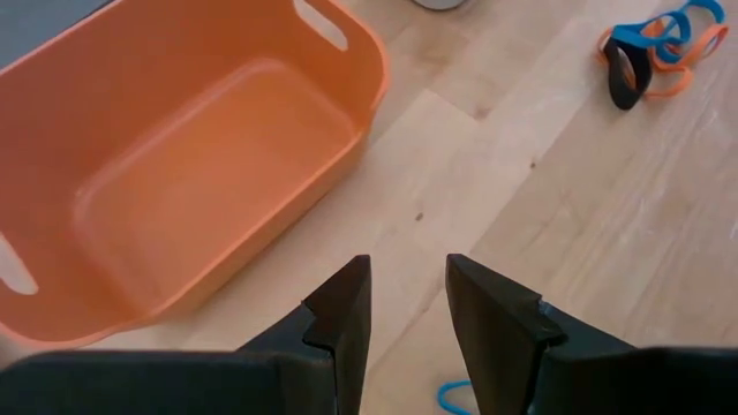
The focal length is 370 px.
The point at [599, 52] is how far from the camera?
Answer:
roughly 11.0 inches
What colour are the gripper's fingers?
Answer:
The gripper's fingers are black.
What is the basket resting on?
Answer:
The basket is resting on a wooden surface.
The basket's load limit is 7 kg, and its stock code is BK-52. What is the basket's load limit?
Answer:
7 kg
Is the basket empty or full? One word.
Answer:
Empty
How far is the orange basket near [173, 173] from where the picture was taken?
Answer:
roughly 9.7 inches
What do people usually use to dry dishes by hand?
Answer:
A tea towel
